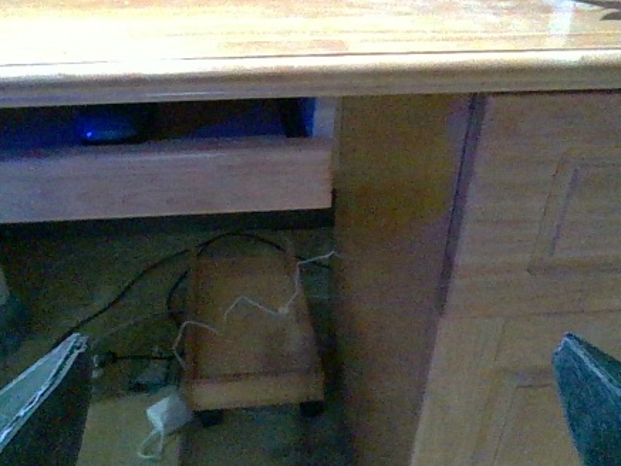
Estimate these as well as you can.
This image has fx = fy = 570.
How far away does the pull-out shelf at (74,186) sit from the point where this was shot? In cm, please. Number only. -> 35.8
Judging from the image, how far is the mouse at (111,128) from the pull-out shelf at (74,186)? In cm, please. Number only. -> 4.5
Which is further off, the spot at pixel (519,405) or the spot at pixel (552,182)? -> spot at pixel (519,405)
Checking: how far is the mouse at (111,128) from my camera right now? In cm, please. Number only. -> 35.7
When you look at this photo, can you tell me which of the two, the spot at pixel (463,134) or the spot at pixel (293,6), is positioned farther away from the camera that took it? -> spot at pixel (293,6)
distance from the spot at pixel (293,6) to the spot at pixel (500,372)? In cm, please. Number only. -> 37.4
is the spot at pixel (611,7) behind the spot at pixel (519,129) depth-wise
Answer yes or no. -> Yes
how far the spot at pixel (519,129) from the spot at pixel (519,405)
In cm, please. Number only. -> 29.0
